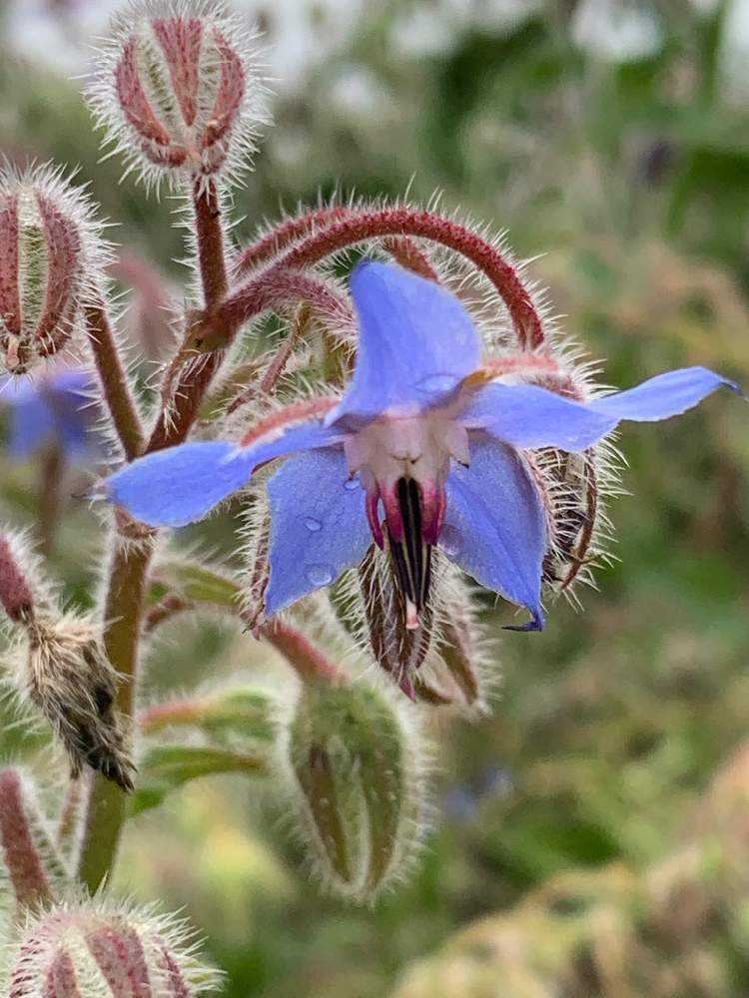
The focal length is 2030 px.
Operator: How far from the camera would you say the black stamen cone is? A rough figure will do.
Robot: about 84 millimetres
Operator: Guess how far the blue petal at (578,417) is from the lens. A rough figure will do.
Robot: about 82 millimetres
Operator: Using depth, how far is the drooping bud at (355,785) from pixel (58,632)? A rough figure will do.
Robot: about 22 millimetres
